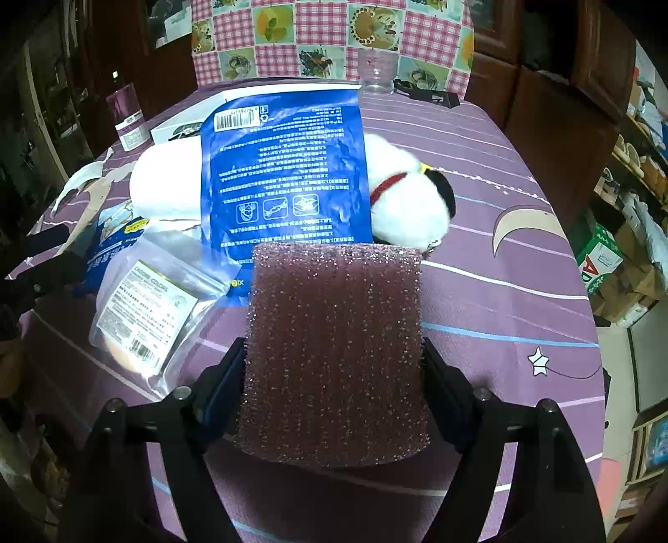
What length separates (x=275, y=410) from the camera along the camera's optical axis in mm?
90

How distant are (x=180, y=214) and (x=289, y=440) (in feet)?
0.548

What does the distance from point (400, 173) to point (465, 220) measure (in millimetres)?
82

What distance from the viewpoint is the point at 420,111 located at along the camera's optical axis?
353 millimetres

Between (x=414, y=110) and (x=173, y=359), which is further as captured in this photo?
(x=414, y=110)

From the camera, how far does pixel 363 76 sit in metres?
0.397

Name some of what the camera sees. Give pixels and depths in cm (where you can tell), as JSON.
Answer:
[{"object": "clear sachet", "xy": [146, 309]}, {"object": "purple sponge", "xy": [334, 343], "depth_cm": 9.9}, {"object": "upright blue packet", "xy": [288, 176], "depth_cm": 13.2}, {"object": "white plush toy", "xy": [405, 201], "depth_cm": 13.4}, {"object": "worktop", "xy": [501, 259], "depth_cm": 15.8}]

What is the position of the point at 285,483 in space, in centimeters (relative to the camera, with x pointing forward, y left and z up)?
(8.5, 2.0, -9.2)

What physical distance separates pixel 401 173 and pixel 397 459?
0.476 ft

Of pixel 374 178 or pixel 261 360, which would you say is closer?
pixel 261 360

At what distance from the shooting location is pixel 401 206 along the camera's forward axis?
0.442 ft

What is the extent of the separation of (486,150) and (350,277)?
0.314 m

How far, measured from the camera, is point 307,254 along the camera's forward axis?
0.115 m

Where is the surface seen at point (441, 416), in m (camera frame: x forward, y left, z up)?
(0.075, -0.039, -0.050)

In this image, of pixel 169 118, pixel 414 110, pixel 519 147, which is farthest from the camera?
pixel 519 147

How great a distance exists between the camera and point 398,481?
0.276ft

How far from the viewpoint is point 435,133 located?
292mm

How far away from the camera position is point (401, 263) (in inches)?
4.56
